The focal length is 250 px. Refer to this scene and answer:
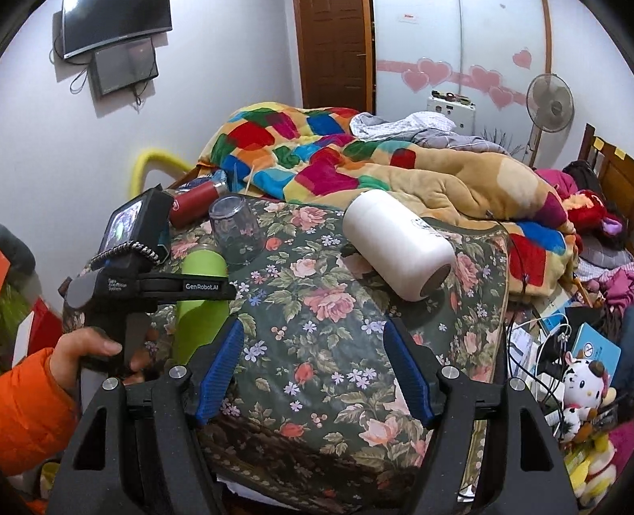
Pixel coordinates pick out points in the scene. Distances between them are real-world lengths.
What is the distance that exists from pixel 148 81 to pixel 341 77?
2045mm

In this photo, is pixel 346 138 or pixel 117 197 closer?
pixel 346 138

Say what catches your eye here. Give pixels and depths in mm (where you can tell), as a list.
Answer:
- green bottle [200, 324]: 199 mm
- white cup [399, 252]: 251 mm
- floral cloth [319, 336]: 270 mm
- patchwork blanket [359, 163]: 733 mm
- glass [238, 230]

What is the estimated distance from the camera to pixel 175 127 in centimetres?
128.7

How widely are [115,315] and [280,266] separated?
0.775ft

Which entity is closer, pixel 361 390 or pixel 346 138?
pixel 361 390

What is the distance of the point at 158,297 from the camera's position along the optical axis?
150 millimetres

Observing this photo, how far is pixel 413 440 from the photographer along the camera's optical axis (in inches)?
7.07

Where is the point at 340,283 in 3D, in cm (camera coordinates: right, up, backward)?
(3.1, -3.4, -31.8)

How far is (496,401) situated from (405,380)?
0.038 m

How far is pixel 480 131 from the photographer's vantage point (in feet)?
5.083

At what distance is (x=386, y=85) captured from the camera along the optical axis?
65.82 inches

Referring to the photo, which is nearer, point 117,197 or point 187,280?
point 187,280

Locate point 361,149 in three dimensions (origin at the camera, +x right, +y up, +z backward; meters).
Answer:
(0.153, 0.373, -0.794)

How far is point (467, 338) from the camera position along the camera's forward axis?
11.39 inches

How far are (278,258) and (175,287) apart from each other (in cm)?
20.1

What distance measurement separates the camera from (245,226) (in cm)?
33.0

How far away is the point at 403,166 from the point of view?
713 mm
